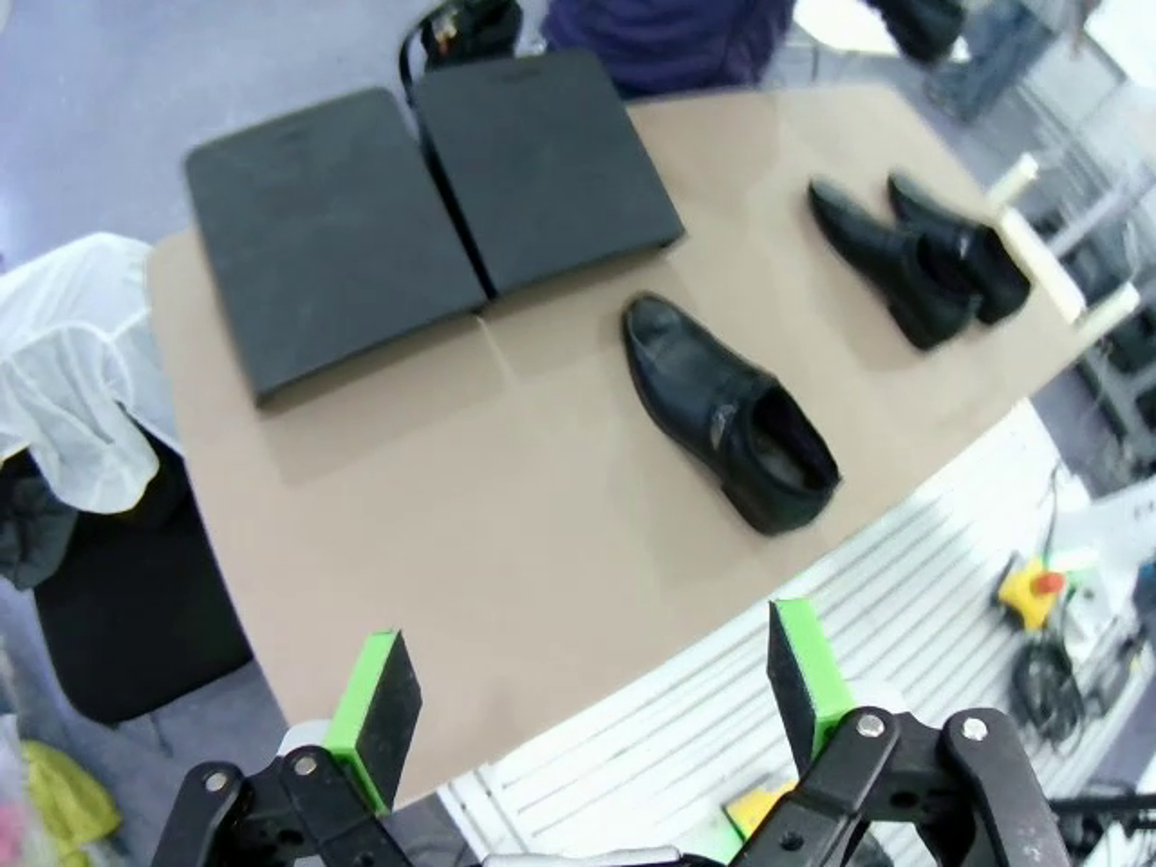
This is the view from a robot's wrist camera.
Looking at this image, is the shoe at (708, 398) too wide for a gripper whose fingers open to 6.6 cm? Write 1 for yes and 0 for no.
1
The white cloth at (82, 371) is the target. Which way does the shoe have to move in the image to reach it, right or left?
left
